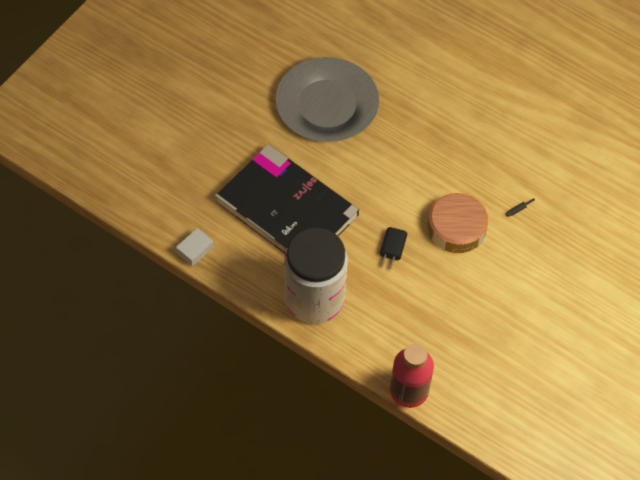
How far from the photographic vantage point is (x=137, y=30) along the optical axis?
2.315 m

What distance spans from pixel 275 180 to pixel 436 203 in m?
0.237

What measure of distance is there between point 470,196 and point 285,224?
0.270 metres

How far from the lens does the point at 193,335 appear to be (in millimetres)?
2928

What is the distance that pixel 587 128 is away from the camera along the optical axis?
7.346 feet

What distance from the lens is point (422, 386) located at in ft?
6.398

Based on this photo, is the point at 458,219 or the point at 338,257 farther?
the point at 458,219

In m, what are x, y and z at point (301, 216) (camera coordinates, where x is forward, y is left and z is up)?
(2.129, 0.027, 0.034)

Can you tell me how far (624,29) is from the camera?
7.662 ft

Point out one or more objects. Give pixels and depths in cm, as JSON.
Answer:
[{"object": "block", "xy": [194, 247], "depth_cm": 210.1}, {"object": "jar", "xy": [315, 275], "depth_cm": 195.0}]

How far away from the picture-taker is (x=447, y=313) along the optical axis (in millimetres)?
2077

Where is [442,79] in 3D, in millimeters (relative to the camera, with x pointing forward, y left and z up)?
(2279, -189, 247)

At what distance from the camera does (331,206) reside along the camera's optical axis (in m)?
2.139

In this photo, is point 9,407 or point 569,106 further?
point 9,407

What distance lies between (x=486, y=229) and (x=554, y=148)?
197 millimetres

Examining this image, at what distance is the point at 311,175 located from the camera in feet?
7.102

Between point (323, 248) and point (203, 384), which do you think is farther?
point (203, 384)

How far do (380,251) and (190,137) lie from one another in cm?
34.4
